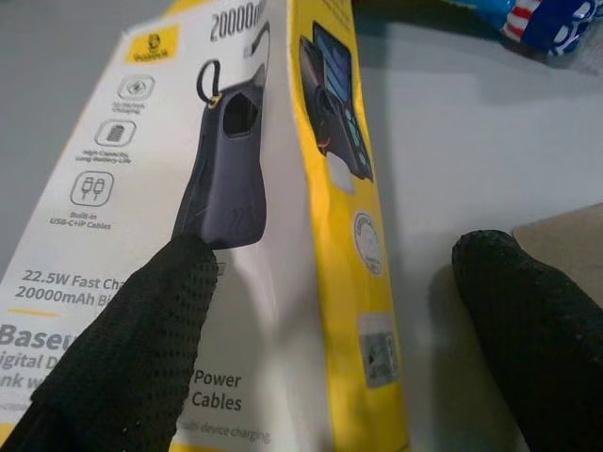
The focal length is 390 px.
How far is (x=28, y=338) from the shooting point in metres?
0.102

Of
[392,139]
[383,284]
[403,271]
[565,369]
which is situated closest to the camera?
[565,369]

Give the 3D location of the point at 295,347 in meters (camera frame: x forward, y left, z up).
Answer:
(0.082, 0.002, -0.026)

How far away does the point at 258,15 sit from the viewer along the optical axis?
0.122m

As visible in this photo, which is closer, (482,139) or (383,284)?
(383,284)

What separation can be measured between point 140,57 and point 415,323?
0.470ft

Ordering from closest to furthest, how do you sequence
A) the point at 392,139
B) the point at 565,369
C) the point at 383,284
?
1. the point at 565,369
2. the point at 383,284
3. the point at 392,139

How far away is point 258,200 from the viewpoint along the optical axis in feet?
0.342

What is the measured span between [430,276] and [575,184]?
0.052m

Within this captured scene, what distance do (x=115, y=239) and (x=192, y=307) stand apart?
4.7 centimetres

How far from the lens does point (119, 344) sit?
0.197 feet

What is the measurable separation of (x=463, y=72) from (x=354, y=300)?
0.118 metres

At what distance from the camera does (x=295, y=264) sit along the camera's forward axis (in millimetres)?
83

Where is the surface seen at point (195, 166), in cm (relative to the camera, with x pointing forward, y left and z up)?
(11.7, 3.3, 1.9)

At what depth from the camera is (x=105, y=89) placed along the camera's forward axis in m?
0.151

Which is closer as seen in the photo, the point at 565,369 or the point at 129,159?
the point at 565,369

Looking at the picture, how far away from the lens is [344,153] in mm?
90

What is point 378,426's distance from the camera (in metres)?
0.074

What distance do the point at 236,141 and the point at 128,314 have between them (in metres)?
0.064

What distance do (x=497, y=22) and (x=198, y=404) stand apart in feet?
0.539

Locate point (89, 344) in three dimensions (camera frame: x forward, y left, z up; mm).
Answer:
(61, 34, -18)

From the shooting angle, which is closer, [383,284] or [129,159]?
[383,284]

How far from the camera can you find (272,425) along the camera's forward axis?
86 millimetres
